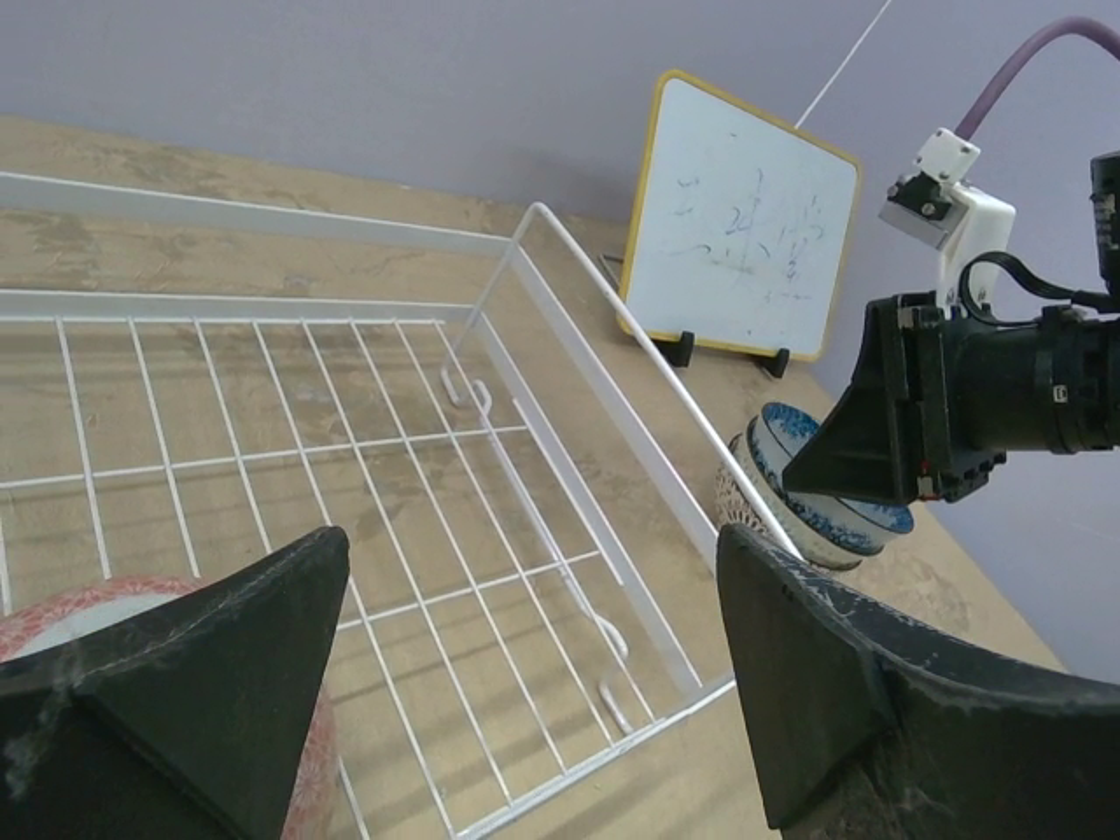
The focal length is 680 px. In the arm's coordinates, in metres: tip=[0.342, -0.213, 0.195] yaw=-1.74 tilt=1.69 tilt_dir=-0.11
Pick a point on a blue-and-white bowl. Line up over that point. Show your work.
Blue-and-white bowl: at (861, 525)
Spot straight below the gripper: (322, 824)
Gap right in the picture ≈ 0.242 m
Gap up in the picture ≈ 0.165 m
Picture right, in the arm's axes = (cos(yaw), sin(yaw)) = (cos(-1.74), sin(-1.74)) = (-0.168, -0.986)
Picture up, in the arm's axes = (-sin(yaw), cos(yaw)) = (0.986, -0.168)
Move = gap right × picture right + gap up × picture up = 0.242 × (-0.168, -0.986) + 0.165 × (0.986, -0.168) = (0.122, -0.266) m
New position = tip + move = (0.342, -0.213) + (0.122, -0.266) = (0.464, -0.479) m
Distance to move = √(0.122² + (-0.266)²) = 0.293 m
Lined up before moving (within 0.02 m)? 0.293 ≥ 0.02, so no
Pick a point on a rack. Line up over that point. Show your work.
Rack: at (422, 398)
Spot straight below the gripper: (322, 824)
Gap right in the picture ≈ -0.005 m, after correcting for the viewing angle (in raw pixels, the point is right of the landing spot)
Gap up in the picture ≈ 0.244 m
Picture right, in the arm's axes = (cos(yaw), sin(yaw)) = (cos(-1.74), sin(-1.74)) = (-0.168, -0.986)
Picture up, in the arm's axes = (-sin(yaw), cos(yaw)) = (0.986, -0.168)
Move = gap right × picture right + gap up × picture up = -0.005 × (-0.168, -0.986) + 0.244 × (0.986, -0.168) = (0.241, -0.036) m
New position = tip + move = (0.342, -0.213) + (0.241, -0.036) = (0.583, -0.249) m
Distance to move = √(0.241² + (-0.036)²) = 0.244 m
Lined up before moving (within 0.02 m)? 0.244 ≥ 0.02, so no
